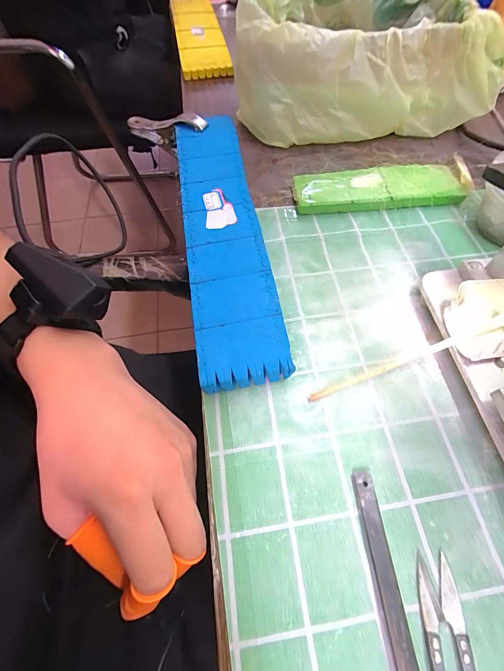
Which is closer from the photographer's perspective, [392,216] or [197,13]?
[392,216]

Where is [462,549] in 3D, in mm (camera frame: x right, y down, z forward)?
(124, 125, 178)

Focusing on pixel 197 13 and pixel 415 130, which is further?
pixel 197 13

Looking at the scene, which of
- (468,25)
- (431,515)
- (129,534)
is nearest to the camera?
(129,534)

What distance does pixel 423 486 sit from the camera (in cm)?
19.5

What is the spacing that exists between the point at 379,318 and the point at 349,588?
183mm

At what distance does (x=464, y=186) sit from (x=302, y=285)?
214mm

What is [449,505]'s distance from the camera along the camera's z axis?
18.9cm

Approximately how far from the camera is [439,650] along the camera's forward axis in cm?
15.6

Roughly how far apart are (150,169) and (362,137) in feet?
4.30

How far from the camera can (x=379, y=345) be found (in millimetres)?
242

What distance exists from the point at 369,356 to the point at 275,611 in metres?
0.17

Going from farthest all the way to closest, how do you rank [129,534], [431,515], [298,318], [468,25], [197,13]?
[197,13] → [468,25] → [298,318] → [431,515] → [129,534]

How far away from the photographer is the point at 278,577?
0.18 metres

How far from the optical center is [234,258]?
0.26m

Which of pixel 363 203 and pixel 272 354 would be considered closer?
pixel 272 354

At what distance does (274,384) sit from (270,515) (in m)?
0.08

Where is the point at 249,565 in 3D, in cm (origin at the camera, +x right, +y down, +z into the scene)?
(0.0, 13.1, 18.1)

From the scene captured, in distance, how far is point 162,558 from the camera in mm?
167

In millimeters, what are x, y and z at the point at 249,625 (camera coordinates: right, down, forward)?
(0, 154, 170)

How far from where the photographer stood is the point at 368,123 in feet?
1.12

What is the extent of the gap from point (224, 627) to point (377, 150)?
458 millimetres

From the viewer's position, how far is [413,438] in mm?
208
